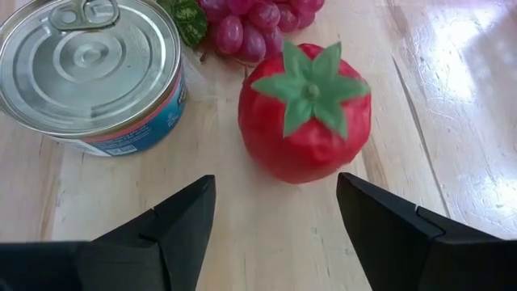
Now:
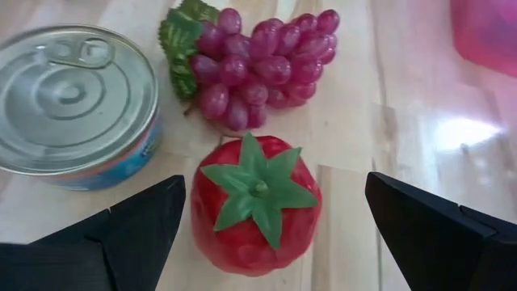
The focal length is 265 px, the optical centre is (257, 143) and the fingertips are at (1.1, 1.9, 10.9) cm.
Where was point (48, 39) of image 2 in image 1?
[50, 9]
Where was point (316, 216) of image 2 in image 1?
[369, 104]
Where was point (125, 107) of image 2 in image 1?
[150, 56]
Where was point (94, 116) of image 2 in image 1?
[123, 71]
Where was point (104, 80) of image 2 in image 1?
[120, 36]
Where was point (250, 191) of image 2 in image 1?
[304, 95]
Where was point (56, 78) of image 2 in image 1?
[73, 44]
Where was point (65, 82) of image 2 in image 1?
[83, 46]
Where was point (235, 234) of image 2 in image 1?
[304, 136]
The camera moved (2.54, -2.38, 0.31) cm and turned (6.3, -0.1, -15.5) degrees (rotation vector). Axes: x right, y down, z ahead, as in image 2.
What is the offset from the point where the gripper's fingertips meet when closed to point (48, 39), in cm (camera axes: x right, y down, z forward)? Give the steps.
Same point in image 1: (50, 9)
Lens distortion: small
Without the rotation = (50, 9) rotated by (-6.3, 0.1, 15.5) degrees = (100, -3)
Shift in x = 100 - 48 = 52 px
Pixels from centre = 100 - 257 = -157 px
Depth = (focal length · move right - pixels from centre · move ahead) / shift = (265 · 2.54 - (-157) · 0.31) / 52 = (673.1 - (-48.67)) / 52 = 721.77 / 52 = 13.9 cm
Right of the camera = (x - centre x) · depth / focal length = (48 - 257) · 13.9 / 265 = -11.0 cm
Down from the camera = (y - centre y) · depth / focal length = (39 - 143) · 13.9 / 265 = -5.5 cm
From the fingertips = (right, down, depth) - fingertips = (-11.0, -5.5, 13.9) - (1.1, 1.9, 10.9) = (-12.1, -7.4, 3.0) cm
Between the fingers? no
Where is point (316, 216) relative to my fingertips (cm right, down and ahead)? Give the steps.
Same point in image 1: (369, 104)
Lens distortion: small
Without the rotation = (369, 104) rotated by (-6.3, 0.1, 15.5) degrees = (372, 164)
Shift in x = 372 - 316 = 56 px
Pixels from centre = 372 - 257 = 115 px
Depth = (focal length · move right - pixels from centre · move ahead) / shift = (265 · 2.54 - 115 · 0.31) / 56 = (673.1 - 35.65) / 56 = 637.45 / 56 = 11.4 cm
Right of the camera = (x - centre x) · depth / focal length = (316 - 257) · 11.4 / 265 = 2.5 cm
Down from the camera = (y - centre y) · depth / focal length = (216 - 143) · 11.4 / 265 = 3.1 cm
From the fingertips = (right, down, depth) - fingertips = (2.5, 3.1, 11.4) - (1.1, 1.9, 10.9) = (1.4, 1.2, 0.5) cm
Between the fingers? maybe
